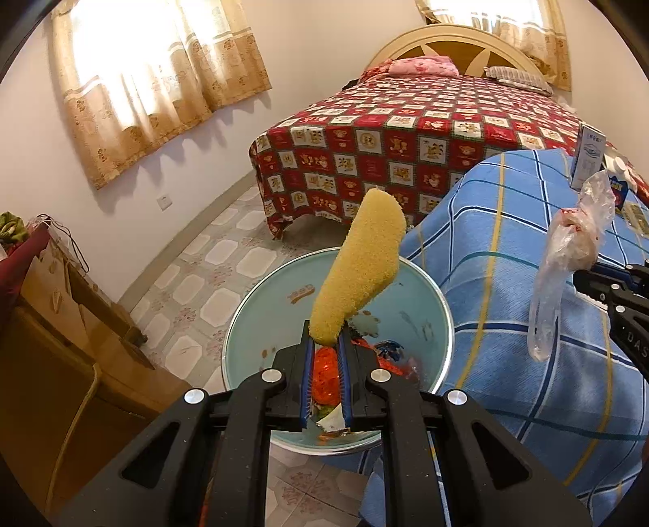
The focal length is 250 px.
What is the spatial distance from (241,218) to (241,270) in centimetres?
52.8

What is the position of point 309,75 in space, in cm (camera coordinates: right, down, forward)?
(-16.9, -203.9, 208.9)

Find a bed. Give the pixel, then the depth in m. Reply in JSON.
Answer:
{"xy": [406, 133], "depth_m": 0.620}

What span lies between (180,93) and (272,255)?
48.22 inches

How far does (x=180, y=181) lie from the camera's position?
1.388 meters

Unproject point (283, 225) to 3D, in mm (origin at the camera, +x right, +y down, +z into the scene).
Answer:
(-213, -212, 1266)

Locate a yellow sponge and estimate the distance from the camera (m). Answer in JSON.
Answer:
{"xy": [359, 262], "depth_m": 0.112}

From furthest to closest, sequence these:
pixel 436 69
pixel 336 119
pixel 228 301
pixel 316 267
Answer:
pixel 436 69 > pixel 228 301 > pixel 336 119 > pixel 316 267

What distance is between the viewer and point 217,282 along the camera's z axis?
1225 millimetres

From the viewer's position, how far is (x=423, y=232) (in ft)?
1.257

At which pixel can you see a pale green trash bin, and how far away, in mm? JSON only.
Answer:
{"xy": [444, 323], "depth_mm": 201}

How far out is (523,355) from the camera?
149mm

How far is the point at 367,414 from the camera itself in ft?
0.204

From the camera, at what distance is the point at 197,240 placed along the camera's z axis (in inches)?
61.57

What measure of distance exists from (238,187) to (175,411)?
78.78 inches

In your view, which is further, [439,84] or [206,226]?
[206,226]

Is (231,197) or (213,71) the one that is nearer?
(213,71)

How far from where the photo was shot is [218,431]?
6.0cm

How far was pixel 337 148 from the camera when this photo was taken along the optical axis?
777 millimetres

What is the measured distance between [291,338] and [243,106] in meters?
1.970
